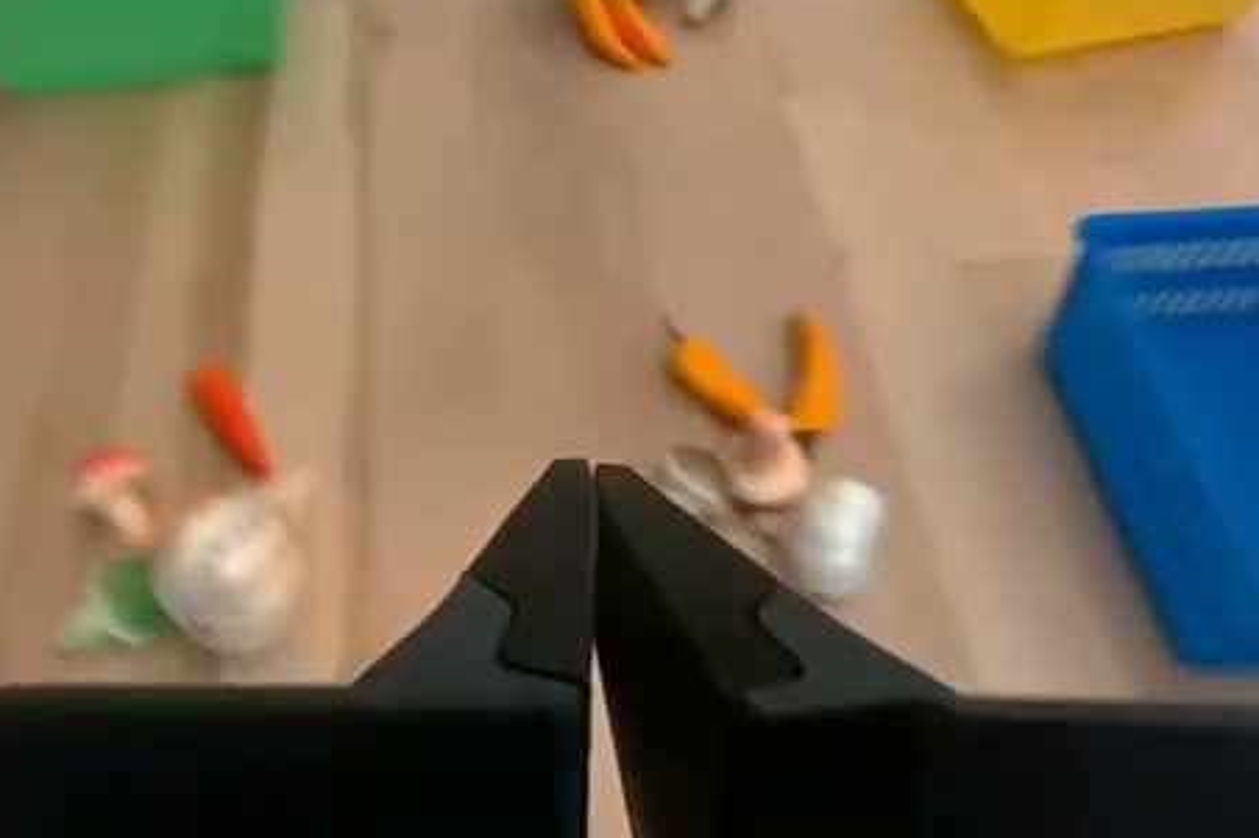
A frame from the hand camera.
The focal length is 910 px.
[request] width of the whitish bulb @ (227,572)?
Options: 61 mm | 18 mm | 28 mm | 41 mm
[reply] 41 mm
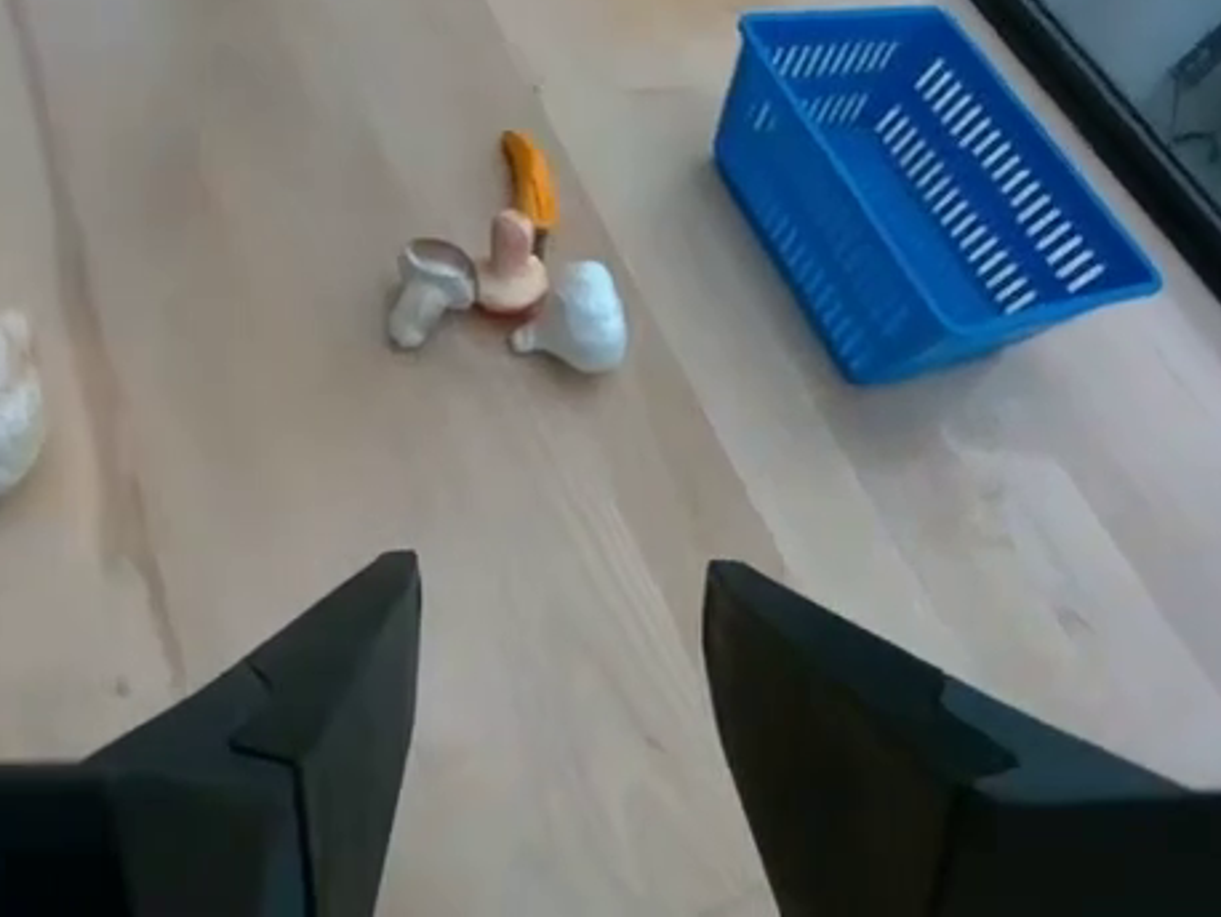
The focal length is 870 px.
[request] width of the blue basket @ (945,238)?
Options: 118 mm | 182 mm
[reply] 118 mm
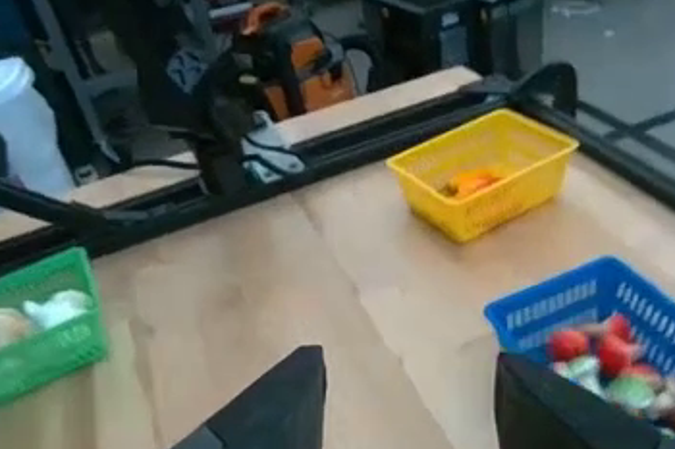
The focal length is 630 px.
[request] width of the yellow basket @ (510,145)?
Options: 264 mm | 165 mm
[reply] 165 mm
